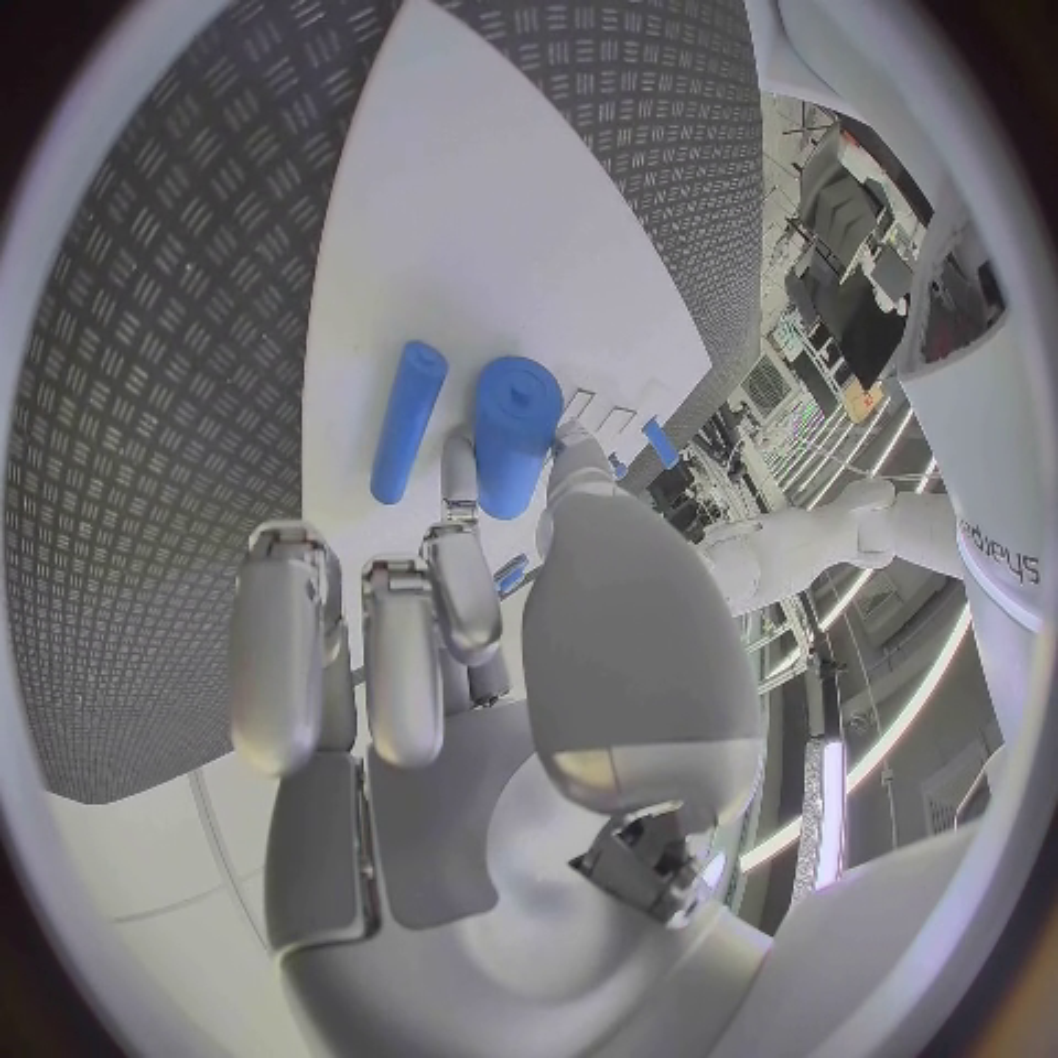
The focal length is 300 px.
depth to the thick blue cylinder at (419,373) ... 0.080 m
length (the thick blue cylinder at (419,373)) ... 0.050 m
